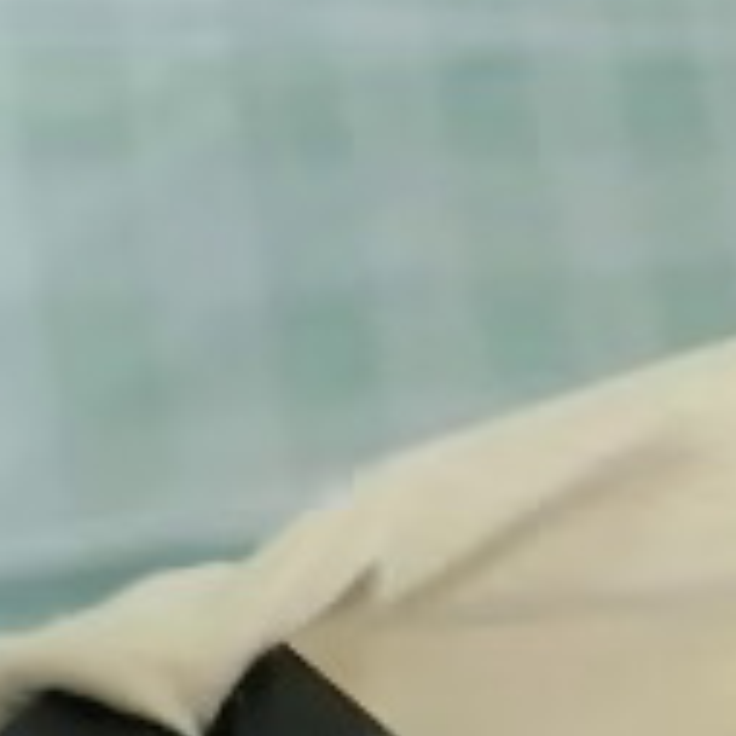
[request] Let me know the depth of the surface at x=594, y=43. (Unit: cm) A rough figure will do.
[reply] Roughly 54 cm.
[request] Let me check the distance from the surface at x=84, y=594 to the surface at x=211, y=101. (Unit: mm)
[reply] Roughly 169 mm.
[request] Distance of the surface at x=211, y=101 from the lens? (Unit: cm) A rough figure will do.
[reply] Roughly 46 cm.
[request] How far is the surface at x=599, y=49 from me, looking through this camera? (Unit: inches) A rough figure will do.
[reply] Roughly 21 in.
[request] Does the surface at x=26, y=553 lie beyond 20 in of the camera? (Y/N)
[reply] N.
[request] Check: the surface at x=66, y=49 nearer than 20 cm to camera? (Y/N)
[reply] N.
